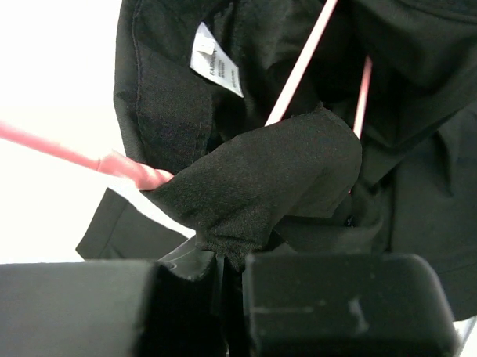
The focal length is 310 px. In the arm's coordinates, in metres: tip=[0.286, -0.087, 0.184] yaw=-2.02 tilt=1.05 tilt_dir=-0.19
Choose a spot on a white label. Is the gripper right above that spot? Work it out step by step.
White label: at (215, 59)
Where the gripper would land: (320, 206)
Offset right in the image ≈ -0.007 m
Offset up in the image ≈ 0.072 m
Image right, in the arm's axes = (cos(yaw), sin(yaw)) = (cos(-2.02), sin(-2.02)) = (-0.434, -0.901)
Image up, in the arm's axes = (-sin(yaw), cos(yaw)) = (0.901, -0.434)
Move = offset right × image right + offset up × image up = -0.007 × (-0.434, -0.901) + 0.072 × (0.901, -0.434) = (0.068, -0.025) m
Goal = tip + move = (0.286, -0.087) + (0.068, -0.025) = (0.354, -0.112) m
Distance to move = √(0.068² + (-0.025)²) = 0.072 m
Lined up (within 0.02 m)? 0.072 ≥ 0.02, so no
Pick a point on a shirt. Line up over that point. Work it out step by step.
Shirt: at (266, 177)
Where the gripper would land: (320, 206)
Offset right in the image ≈ 0.037 m (measured in the arm's xy plane; from this camera angle, the point appears left of the landing spot)
Offset up in the image ≈ 0.008 m
Image right, in the arm's axes = (cos(yaw), sin(yaw)) = (cos(-2.02), sin(-2.02)) = (-0.434, -0.901)
Image up, in the arm's axes = (-sin(yaw), cos(yaw)) = (0.901, -0.434)
Move = offset right × image right + offset up × image up = 0.037 × (-0.434, -0.901) + 0.008 × (0.901, -0.434) = (-0.009, -0.037) m
Goal = tip + move = (0.286, -0.087) + (-0.009, -0.037) = (0.277, -0.124) m
Distance to move = √((-0.009)² + (-0.037)²) = 0.038 m
Lined up already (within 0.02 m)? 0.038 ≥ 0.02, so no
